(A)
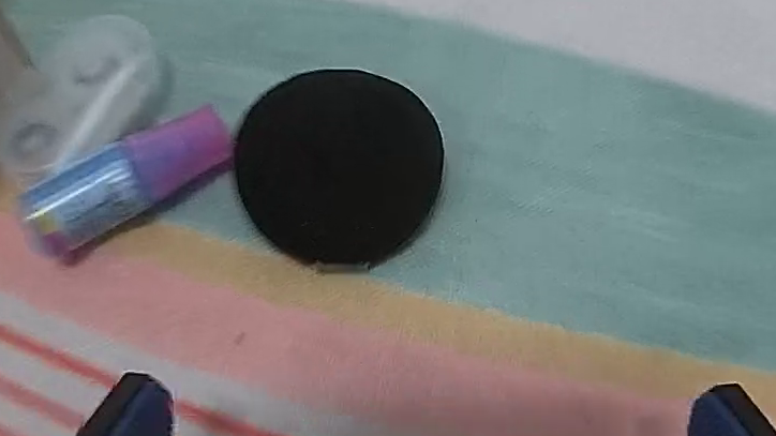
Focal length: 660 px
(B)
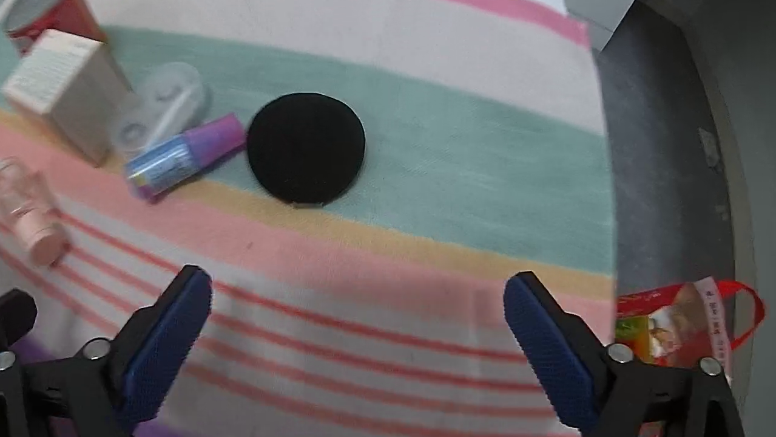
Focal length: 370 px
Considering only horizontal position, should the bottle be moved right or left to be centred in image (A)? right
